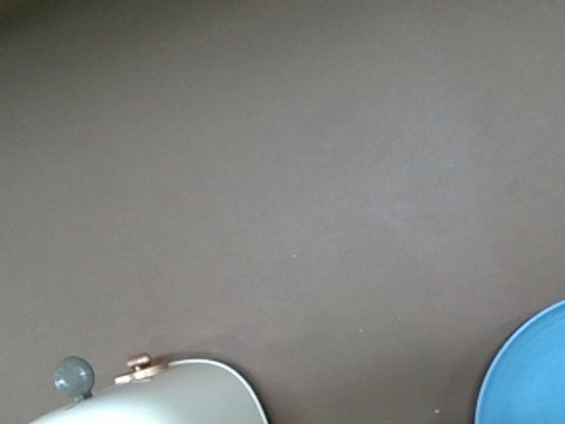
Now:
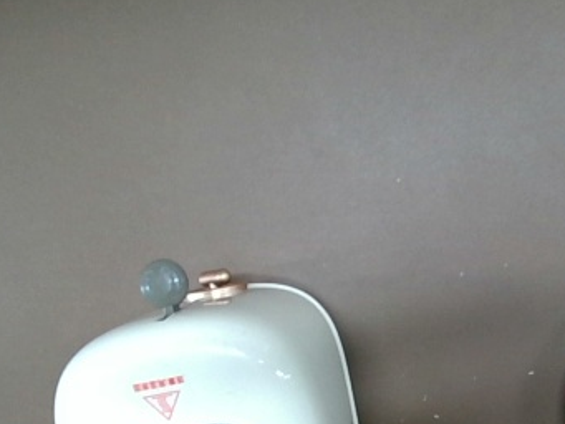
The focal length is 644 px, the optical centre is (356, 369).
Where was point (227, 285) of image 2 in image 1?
[150, 366]
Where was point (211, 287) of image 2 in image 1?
[136, 369]
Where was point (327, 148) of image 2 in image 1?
[229, 236]
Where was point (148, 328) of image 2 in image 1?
[59, 416]
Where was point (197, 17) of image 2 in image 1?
[107, 141]
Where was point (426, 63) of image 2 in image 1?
[304, 154]
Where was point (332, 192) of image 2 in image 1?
[239, 273]
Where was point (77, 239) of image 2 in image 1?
[28, 338]
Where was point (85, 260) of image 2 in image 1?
[37, 356]
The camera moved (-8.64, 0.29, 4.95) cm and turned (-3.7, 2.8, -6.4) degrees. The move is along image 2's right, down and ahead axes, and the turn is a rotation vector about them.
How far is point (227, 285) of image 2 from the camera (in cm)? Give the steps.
Same point in image 1: (150, 366)
Lens distortion: small
With the camera's turn undone = (150, 366) rotated by (3.7, -2.8, 6.4) degrees = (118, 299)
Disparity in x = 118 - 227 = -109 px
Pixels from centre = 118 - 356 = -238 px
Depth = (focal length * move right - pixels from centre * move ahead) / disparity = (644 * (-8.64) - (-238) * 4.95) / (-109) = (-5564.16 - (-1178.1)) / (-109) = -4386.06 / (-109) = 40.2 cm
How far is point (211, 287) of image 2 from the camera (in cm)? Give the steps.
Same point in image 1: (136, 369)
Lens distortion: small
With the camera's turn undone = (136, 369) rotated by (3.7, -2.8, 6.4) degrees = (103, 300)
Disparity in x = 103 - 211 = -108 px
Pixels from centre = 103 - 356 = -253 px
Depth = (focal length * move right - pixels from centre * move ahead) / disparity = (644 * (-8.64) - (-253) * 4.95) / (-108) = (-5564.16 - (-1252.35)) / (-108) = -4311.81 / (-108) = 39.9 cm
